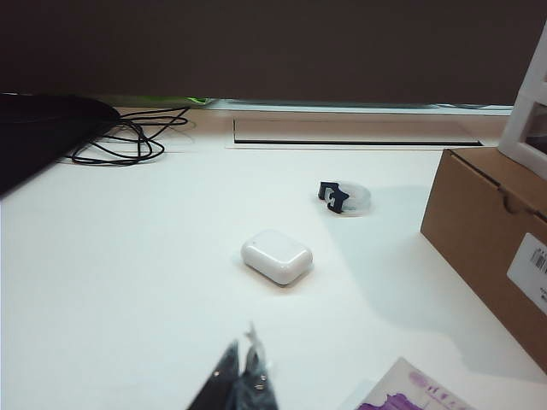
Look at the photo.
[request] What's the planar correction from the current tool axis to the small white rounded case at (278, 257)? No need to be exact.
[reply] Go 1 cm right and 11 cm down.
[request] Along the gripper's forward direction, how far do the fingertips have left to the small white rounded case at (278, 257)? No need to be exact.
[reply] Around 19 cm to go.
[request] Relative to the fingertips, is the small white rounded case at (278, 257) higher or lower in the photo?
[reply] In the photo, the small white rounded case at (278, 257) appears higher than the fingertips.
